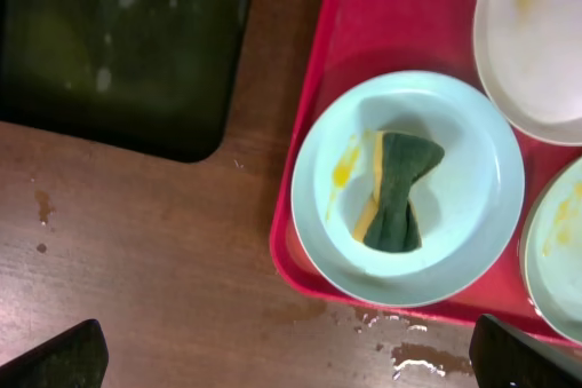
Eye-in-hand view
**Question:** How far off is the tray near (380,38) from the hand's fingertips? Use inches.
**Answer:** 10.5 inches

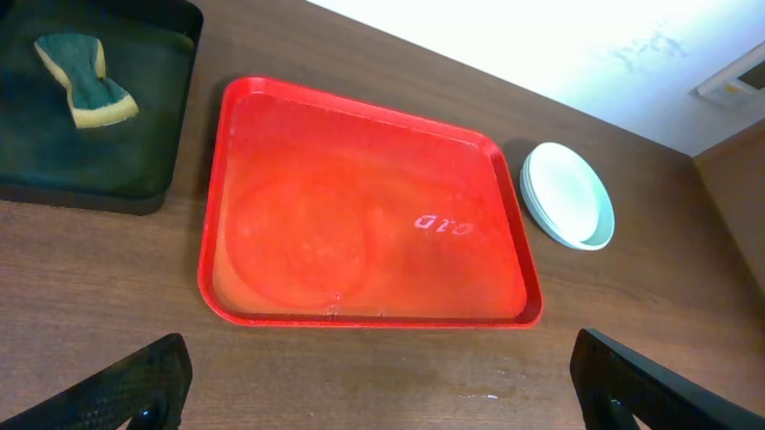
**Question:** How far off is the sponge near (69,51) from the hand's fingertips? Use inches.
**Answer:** 17.6 inches

